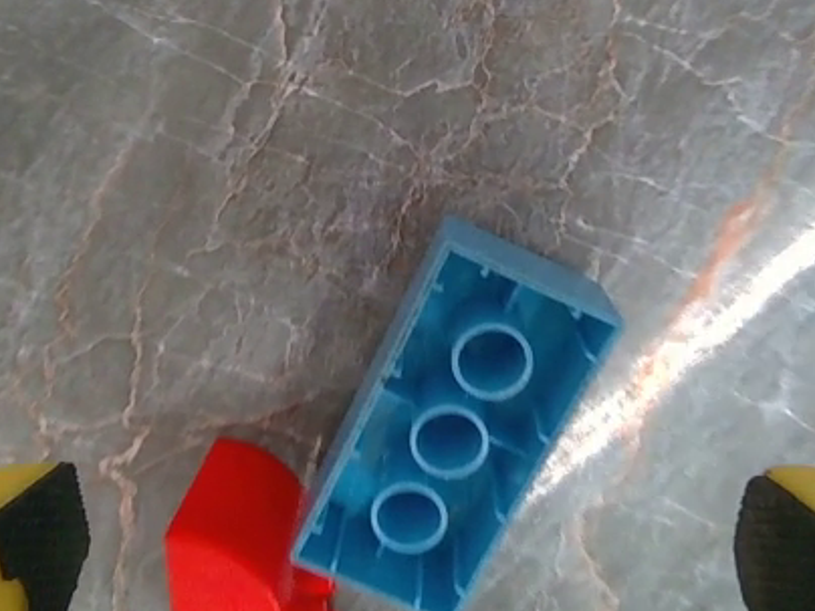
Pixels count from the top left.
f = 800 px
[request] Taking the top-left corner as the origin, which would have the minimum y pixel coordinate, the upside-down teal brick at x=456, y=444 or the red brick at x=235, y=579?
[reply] the upside-down teal brick
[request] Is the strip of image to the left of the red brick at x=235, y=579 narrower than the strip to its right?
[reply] yes
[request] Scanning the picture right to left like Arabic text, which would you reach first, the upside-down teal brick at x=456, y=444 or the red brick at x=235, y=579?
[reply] the upside-down teal brick
